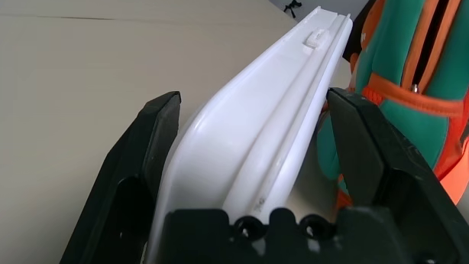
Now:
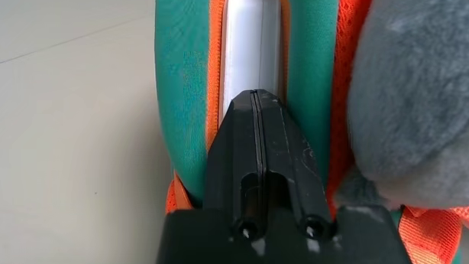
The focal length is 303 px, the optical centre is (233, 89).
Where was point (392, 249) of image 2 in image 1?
on the gripper
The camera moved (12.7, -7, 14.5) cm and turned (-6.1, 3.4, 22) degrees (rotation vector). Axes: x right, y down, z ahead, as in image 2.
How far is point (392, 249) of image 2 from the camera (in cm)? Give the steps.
Match in image 1: it moves with the camera, so can't triangulate
Depth ≈ 5.7 cm
